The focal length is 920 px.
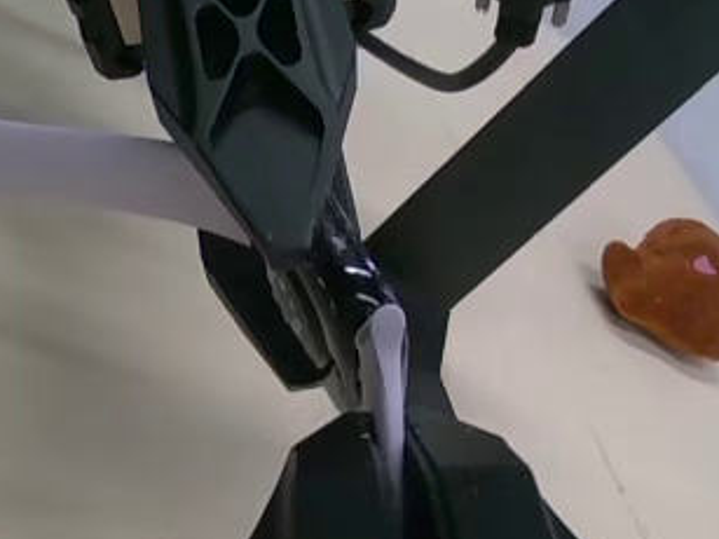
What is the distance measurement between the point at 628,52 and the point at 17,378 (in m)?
0.186

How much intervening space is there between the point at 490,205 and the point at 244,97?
196 millimetres

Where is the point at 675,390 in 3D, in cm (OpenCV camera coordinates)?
(16.8, 6.5, 50.2)

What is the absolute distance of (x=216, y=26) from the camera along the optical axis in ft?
0.387

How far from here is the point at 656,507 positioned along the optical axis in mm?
394

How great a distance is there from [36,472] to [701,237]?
0.449 m

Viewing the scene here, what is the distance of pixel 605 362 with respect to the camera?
1.515 ft

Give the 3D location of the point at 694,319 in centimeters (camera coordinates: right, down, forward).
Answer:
(18.3, 2.9, 52.0)

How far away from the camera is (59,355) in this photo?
0.726ft

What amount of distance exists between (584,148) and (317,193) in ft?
0.646

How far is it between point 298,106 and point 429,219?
0.192 m

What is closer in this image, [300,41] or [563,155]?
[300,41]

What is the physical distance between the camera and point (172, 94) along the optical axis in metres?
0.116

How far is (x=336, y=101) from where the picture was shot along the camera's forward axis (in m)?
0.116

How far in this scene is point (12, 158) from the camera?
0.121m

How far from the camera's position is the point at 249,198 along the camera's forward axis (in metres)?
0.111

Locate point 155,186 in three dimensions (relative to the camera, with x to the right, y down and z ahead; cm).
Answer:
(-2.7, -1.1, 12.0)

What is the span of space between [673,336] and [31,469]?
16.05 inches

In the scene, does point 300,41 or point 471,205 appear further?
point 471,205

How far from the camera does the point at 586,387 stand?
427 millimetres
